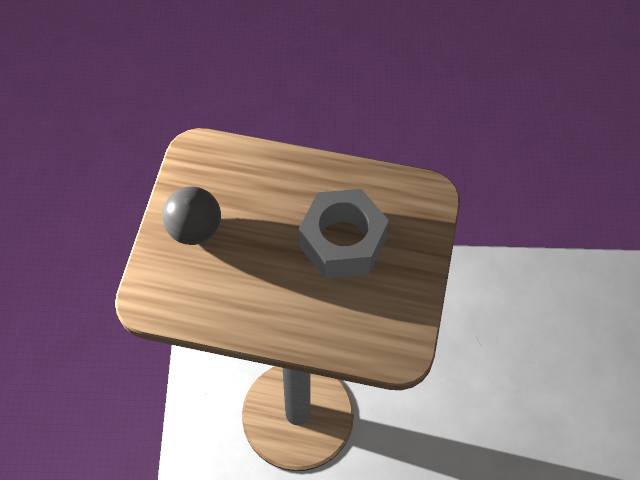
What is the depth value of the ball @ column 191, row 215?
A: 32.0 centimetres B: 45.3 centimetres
B
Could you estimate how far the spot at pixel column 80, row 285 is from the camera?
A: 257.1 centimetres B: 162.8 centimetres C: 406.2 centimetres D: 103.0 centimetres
B
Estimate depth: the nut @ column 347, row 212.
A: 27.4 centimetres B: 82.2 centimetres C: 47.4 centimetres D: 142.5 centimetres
C
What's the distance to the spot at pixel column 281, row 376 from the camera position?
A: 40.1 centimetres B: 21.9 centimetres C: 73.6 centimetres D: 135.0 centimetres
C
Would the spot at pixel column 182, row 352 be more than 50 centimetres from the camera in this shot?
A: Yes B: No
A
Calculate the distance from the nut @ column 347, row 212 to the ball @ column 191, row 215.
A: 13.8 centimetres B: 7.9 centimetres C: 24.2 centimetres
B
